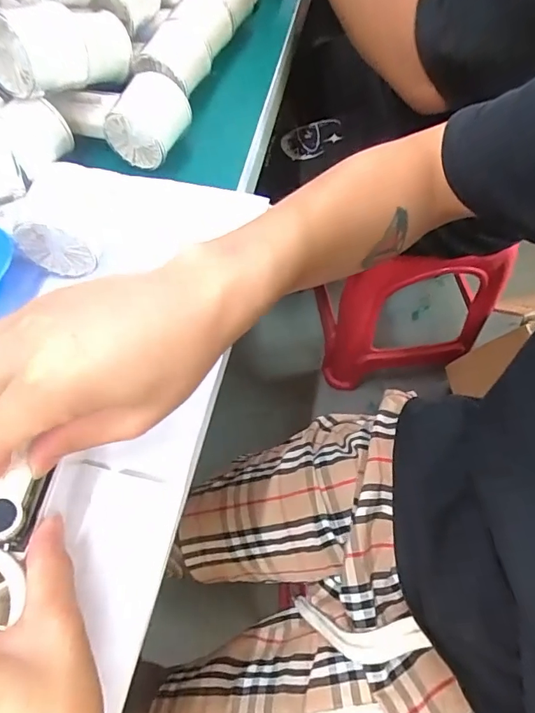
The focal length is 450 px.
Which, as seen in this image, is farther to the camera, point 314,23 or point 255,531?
point 314,23

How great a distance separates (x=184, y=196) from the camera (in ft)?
1.27

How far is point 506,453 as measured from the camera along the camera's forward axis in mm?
337

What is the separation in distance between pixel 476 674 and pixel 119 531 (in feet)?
0.91

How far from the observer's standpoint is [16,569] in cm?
19.5

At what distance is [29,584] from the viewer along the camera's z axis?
18.9 centimetres

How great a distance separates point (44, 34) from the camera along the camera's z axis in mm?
345

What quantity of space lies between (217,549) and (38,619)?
30.9 cm

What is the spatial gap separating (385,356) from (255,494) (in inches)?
24.10

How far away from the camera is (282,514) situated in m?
0.45

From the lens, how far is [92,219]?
0.40 metres

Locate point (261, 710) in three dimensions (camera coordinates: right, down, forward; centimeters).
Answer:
(-0.5, 30.7, 39.4)

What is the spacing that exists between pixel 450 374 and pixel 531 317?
184 mm

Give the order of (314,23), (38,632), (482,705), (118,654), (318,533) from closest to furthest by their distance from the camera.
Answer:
(38,632) < (118,654) < (482,705) < (318,533) < (314,23)

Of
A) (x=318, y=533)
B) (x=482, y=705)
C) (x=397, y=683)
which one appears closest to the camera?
(x=482, y=705)

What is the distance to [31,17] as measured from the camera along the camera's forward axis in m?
0.33

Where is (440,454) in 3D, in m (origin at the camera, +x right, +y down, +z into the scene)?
(0.153, 0.087, 0.403)

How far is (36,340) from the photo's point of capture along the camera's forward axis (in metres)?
0.17

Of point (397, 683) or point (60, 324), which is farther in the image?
point (397, 683)

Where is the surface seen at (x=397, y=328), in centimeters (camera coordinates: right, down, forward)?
(35.4, -7.7, 123.2)

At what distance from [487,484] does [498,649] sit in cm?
11.0

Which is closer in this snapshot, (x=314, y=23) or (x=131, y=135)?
(x=131, y=135)

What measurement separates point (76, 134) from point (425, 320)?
3.327 feet
